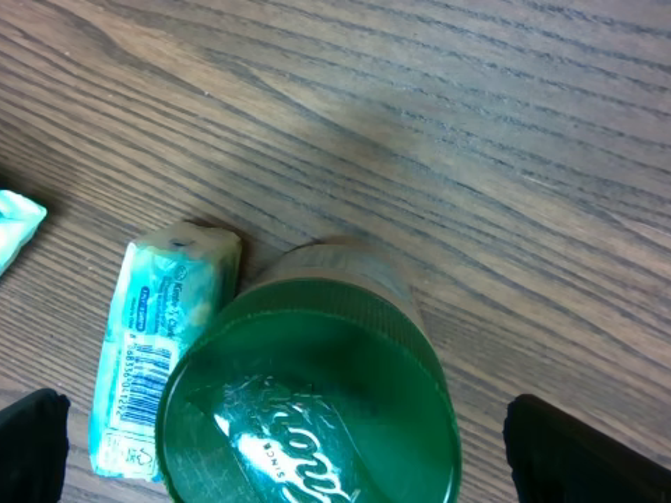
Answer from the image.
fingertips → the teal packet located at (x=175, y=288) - 5.3 centimetres
